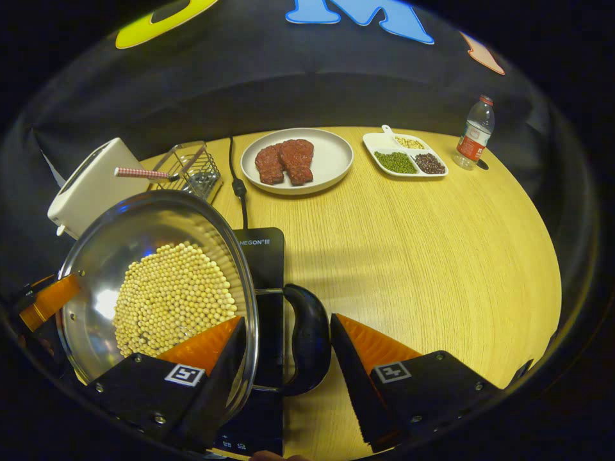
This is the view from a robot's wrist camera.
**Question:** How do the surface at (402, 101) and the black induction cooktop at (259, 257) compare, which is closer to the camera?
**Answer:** The black induction cooktop at (259, 257).

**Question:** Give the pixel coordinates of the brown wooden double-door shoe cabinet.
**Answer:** I don't see any brown wooden double-door shoe cabinet in this image.

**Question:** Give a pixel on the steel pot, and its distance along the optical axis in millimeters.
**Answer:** (130, 230), 175 millimeters

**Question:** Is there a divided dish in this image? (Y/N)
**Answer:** Y.

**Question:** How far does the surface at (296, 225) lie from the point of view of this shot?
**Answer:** 287 millimeters.

